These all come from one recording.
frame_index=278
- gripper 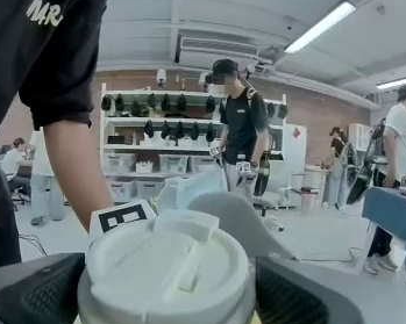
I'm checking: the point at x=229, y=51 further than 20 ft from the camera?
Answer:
No
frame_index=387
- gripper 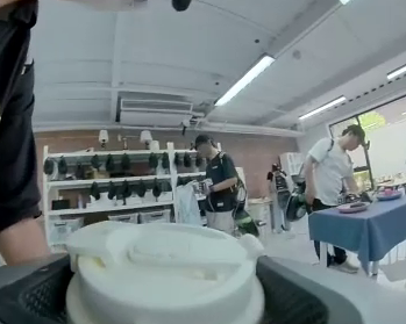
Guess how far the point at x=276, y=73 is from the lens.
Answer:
About 9.6 ft
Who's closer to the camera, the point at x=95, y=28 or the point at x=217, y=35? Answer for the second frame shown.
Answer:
The point at x=95, y=28
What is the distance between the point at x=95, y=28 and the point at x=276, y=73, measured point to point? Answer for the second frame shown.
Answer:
About 9.3 ft
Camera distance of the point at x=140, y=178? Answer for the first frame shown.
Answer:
About 9.2 ft
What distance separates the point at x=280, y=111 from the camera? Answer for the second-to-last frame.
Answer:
About 9.7 ft
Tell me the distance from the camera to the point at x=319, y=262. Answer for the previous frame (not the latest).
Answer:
About 5.0 ft
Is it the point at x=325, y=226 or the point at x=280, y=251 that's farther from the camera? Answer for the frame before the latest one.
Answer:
The point at x=325, y=226
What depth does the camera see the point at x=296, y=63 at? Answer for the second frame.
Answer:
About 8.8 ft
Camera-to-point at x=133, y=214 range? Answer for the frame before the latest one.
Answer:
About 0.7 ft
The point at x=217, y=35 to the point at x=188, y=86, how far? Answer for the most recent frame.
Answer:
About 3.7 ft
